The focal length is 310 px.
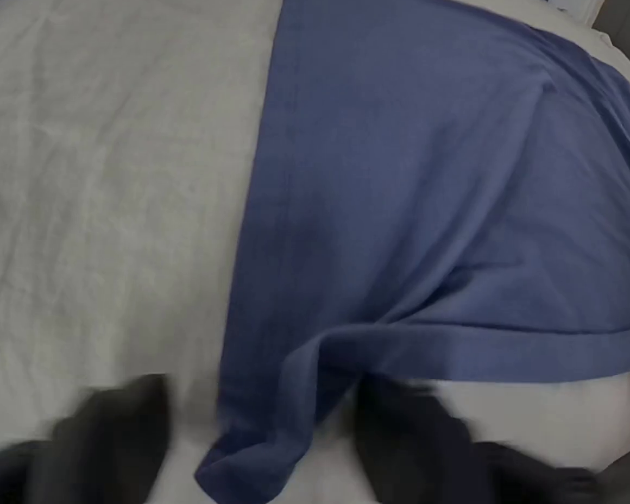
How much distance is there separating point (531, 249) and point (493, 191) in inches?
1.60

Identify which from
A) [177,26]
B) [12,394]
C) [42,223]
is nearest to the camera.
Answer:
[12,394]

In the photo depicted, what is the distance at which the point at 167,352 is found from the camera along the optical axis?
110mm

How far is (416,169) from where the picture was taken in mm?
173

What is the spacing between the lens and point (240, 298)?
124 millimetres

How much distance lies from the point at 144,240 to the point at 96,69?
18.2 cm

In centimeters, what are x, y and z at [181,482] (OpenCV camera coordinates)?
(-4.9, 9.5, 9.4)

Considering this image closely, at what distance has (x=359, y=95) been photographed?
0.611 feet

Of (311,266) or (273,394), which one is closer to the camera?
(273,394)

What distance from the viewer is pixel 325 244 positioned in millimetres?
139

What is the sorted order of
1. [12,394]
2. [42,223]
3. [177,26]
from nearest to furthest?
1. [12,394]
2. [42,223]
3. [177,26]

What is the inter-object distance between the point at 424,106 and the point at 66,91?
0.272 m

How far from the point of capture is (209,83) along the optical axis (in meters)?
0.176

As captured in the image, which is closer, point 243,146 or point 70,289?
point 70,289

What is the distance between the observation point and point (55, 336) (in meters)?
0.101

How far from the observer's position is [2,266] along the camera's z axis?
0.105 m

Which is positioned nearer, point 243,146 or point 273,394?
point 273,394

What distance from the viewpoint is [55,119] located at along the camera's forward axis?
15.1 cm

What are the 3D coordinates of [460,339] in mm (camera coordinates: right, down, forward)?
(81, 47, 156)

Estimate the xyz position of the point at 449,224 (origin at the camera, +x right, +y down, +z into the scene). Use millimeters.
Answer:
(78, -15, 170)

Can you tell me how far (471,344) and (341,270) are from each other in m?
0.089

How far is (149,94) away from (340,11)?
0.208 meters

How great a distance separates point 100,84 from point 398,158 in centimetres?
22.1
